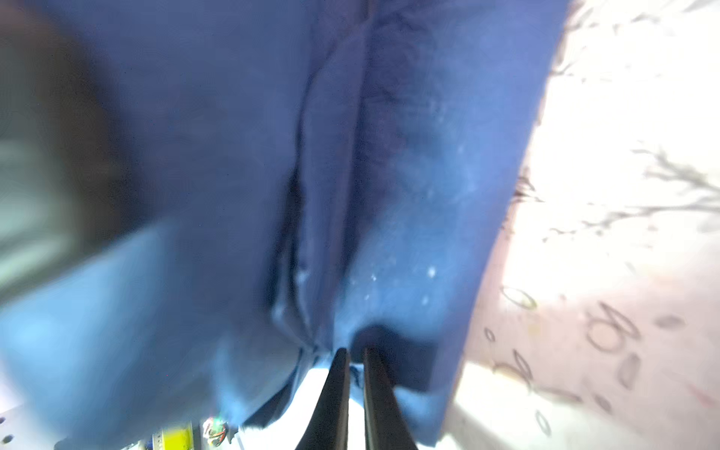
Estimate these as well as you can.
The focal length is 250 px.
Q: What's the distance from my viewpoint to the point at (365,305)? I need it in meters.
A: Seen from the camera, the point at (365,305) lies at a depth of 0.082 m.
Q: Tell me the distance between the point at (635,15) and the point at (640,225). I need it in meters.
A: The distance separating the point at (635,15) and the point at (640,225) is roughly 0.036 m.
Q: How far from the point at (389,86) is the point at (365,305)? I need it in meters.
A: Taking depth into account, the point at (365,305) and the point at (389,86) are 0.062 m apart.
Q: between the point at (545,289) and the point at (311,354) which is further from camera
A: Of the two, the point at (545,289) and the point at (311,354), the farther is the point at (311,354).
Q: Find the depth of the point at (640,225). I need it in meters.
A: The scene depth at the point at (640,225) is 0.048 m.
